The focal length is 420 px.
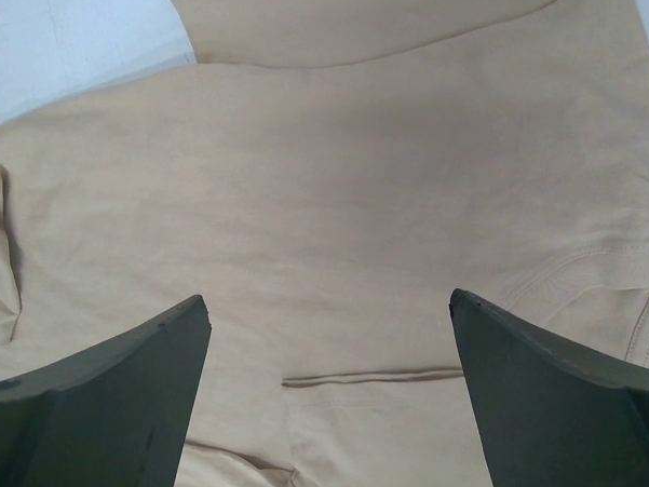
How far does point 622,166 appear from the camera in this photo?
0.20 meters

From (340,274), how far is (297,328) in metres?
0.06

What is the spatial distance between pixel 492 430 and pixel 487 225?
14.8 centimetres

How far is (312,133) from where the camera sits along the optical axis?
261mm

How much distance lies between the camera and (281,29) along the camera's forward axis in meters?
0.25

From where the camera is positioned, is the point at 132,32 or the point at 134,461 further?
the point at 132,32

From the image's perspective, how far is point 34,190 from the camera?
0.37m

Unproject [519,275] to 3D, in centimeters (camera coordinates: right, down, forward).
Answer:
(11.3, 1.9, 23.8)

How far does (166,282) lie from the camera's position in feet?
1.11

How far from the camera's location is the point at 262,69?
0.26 m

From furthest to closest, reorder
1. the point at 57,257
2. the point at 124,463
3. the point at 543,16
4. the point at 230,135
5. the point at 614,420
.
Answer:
1. the point at 57,257
2. the point at 230,135
3. the point at 543,16
4. the point at 124,463
5. the point at 614,420

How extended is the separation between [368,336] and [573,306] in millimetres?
125

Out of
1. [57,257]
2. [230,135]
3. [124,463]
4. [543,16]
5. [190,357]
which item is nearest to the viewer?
[124,463]

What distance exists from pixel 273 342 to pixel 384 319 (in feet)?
0.29

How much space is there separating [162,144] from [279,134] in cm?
9.5

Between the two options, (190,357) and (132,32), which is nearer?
(190,357)

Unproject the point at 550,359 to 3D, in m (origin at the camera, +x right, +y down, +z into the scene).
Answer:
(0.046, 0.024, 0.084)

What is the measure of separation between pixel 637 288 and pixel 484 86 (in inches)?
5.25

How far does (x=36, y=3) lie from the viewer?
1.048ft

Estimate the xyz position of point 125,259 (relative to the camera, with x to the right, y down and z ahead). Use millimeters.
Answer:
(-164, 13, 349)

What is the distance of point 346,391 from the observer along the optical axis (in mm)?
298

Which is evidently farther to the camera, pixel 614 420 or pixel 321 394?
pixel 321 394

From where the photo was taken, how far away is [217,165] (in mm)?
291
